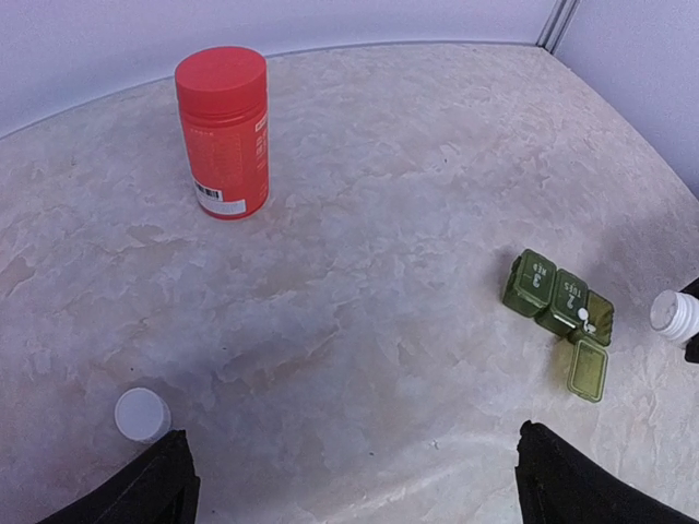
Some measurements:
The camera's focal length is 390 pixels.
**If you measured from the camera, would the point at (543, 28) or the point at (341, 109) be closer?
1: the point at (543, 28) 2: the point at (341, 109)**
2

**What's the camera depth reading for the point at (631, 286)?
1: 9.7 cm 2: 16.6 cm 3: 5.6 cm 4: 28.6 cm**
4

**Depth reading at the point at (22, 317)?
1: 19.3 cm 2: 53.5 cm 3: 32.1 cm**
1

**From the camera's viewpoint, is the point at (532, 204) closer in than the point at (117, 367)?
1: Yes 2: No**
2

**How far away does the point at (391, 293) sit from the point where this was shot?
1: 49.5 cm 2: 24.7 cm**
2

